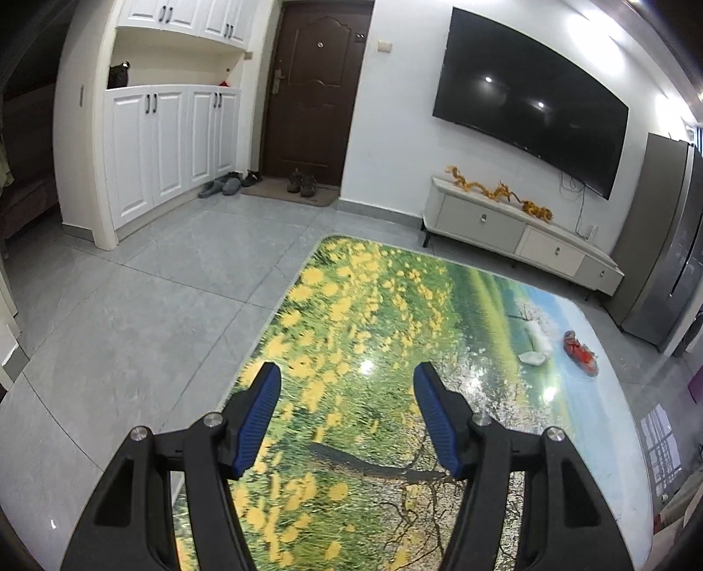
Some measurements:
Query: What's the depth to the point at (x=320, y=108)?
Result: It's 1.99 meters away.
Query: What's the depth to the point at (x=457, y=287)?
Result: It's 0.42 meters away.
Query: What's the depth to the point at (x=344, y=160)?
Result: It's 2.24 meters away.
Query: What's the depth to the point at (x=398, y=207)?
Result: It's 1.84 meters away.
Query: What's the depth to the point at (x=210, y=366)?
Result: It's 0.76 meters away.
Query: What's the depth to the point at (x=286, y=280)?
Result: It's 1.17 meters away.
